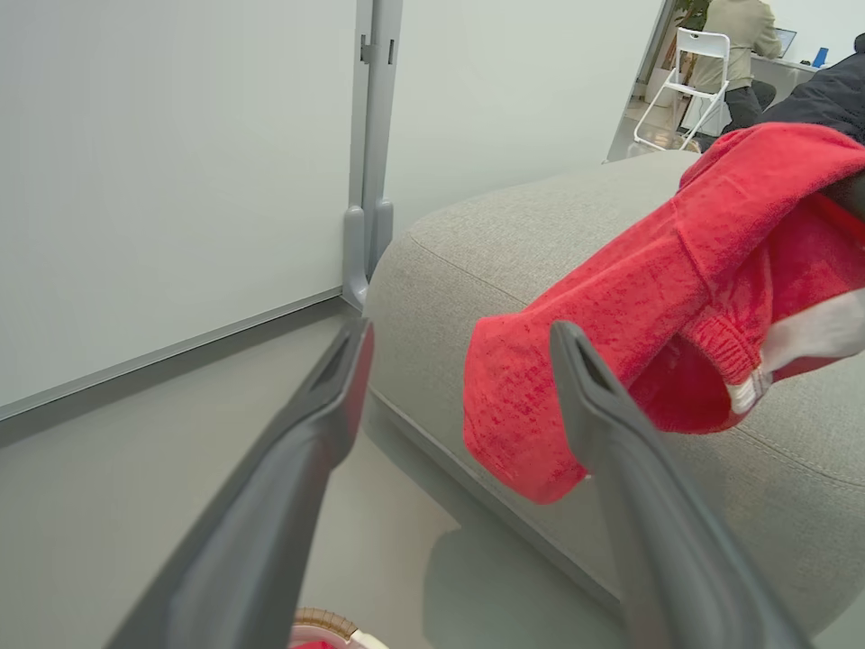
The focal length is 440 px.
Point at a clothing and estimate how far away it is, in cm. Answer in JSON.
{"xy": [737, 291], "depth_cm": 18.7}
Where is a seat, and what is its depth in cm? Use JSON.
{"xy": [701, 43], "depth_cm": 254.1}
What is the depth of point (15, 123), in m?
0.395
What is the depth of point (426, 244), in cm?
49.7
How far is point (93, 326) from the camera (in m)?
0.537
